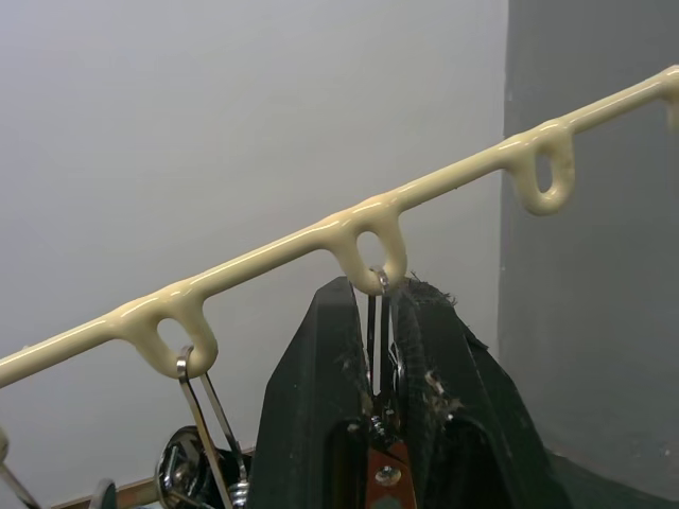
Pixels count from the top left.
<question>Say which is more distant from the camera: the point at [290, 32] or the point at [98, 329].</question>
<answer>point at [290, 32]</answer>
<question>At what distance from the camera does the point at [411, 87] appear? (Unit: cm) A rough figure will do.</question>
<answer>76</answer>
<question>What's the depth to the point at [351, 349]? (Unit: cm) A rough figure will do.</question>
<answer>7</answer>
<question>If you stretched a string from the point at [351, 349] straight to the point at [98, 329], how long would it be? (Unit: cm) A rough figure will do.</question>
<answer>5</answer>
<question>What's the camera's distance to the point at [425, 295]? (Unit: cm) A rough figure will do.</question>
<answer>8</answer>
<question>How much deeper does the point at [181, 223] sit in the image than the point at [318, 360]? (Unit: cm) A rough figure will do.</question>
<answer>66</answer>
